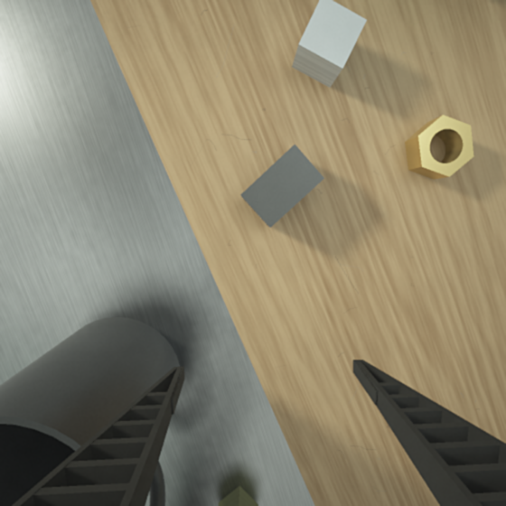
[request] Is the block at x=282, y=186 within 4 centimeters of the gripper's line of approach?
[reply] No
[request] Tell me the along-axis distance from the gripper's tips to the mug at x=76, y=399. Use cm.
[reply] Around 1.3 centimeters
[request] In the wrist camera image, what side-to-side and up-down translation aligns the tool tip with the nut at x=452, y=141? Use cm.
[reply] Right 12.4 centimeters and up 10.2 centimeters
[request] left/right + up/down from the gripper's centerline to the mug at x=76, y=399
Use cm.
[reply] Left 8.1 centimeters and down 1.9 centimeters
[request] How far left or right of the fingertips is the block at x=327, y=42? Use cm.
[reply] Right 3.8 centimeters
[request] need to line the fingers up with the point at x=110, y=164, which way, left or right?
[reply] Left
[request] quick check: the point at x=392, y=269 left or right of the tool tip
[reply] Right
[request] Looking at the image, is the point at x=31, y=258 situated on the gripper's left or right?
[reply] Left
